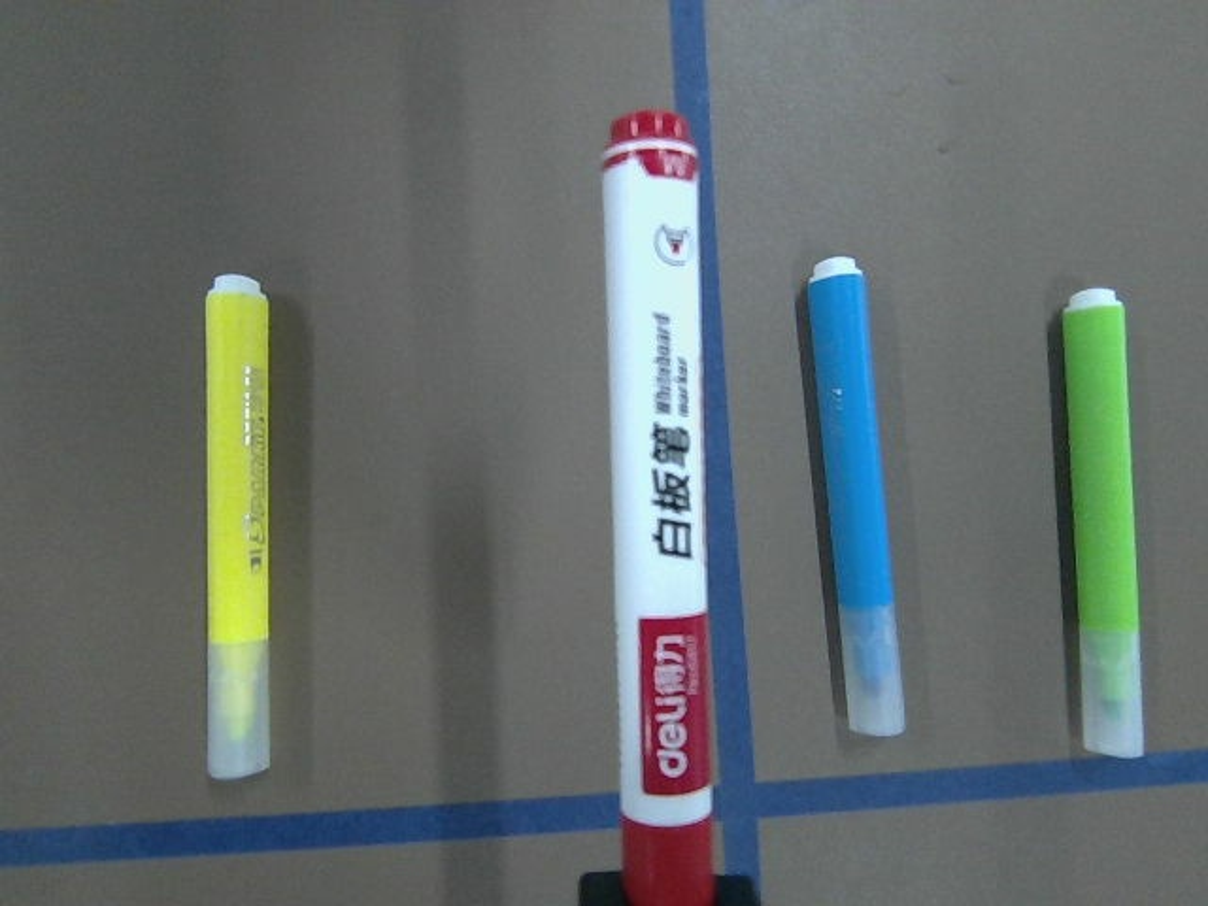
### If the two objects switched spots, which would shift right in the camera's view, the green pen at <1091, 319> or the blue pen at <837, 284>?
the blue pen

### If x runs from the photo's left edge rightward, is the green pen at <1091, 319>'s x minus the blue pen at <837, 284>'s x positive?
yes

